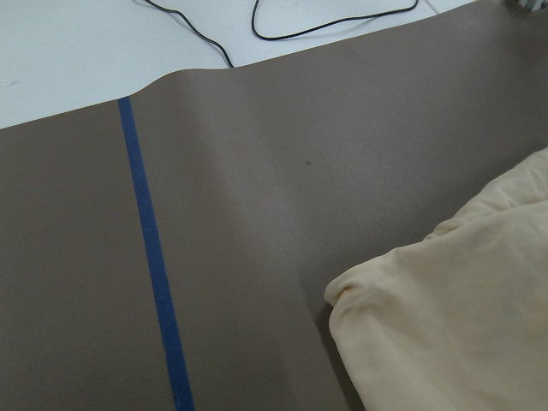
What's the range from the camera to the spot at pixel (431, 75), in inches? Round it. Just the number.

13

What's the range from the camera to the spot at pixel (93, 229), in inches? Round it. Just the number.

11

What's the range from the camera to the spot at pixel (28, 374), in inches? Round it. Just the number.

9

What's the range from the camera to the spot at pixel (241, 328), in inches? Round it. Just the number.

9

